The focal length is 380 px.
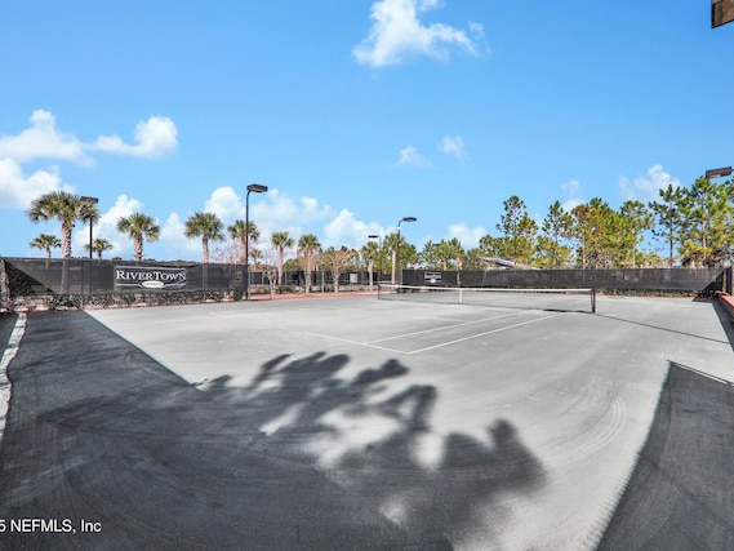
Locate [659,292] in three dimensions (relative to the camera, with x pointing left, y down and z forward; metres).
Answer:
(-23.70, 1.36, 30.35)

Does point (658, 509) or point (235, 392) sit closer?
point (658, 509)

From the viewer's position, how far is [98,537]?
8.44ft

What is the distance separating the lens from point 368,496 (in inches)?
118

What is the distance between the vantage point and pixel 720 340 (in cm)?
1009

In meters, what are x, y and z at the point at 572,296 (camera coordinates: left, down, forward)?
(-17.90, 1.80, 32.80)

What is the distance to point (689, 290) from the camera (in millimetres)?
28559

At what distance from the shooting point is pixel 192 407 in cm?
506

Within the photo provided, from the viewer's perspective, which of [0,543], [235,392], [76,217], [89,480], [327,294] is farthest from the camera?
[327,294]

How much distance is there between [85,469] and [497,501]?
3618mm

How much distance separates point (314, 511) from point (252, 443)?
144cm

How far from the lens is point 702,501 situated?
9.46 feet

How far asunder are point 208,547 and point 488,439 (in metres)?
2.78

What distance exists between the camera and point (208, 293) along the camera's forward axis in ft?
78.2

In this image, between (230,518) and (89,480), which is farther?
(89,480)

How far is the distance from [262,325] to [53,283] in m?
13.0

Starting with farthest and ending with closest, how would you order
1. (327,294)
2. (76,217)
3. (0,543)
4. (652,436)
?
(327,294) → (76,217) → (652,436) → (0,543)

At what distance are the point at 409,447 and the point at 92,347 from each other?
8.83 meters

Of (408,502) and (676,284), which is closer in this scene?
(408,502)

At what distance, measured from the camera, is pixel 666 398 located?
535cm

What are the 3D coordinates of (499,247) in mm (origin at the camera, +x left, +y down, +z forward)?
(-23013, -4887, 65209)

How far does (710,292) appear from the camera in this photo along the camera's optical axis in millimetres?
27875

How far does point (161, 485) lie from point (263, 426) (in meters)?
1.35
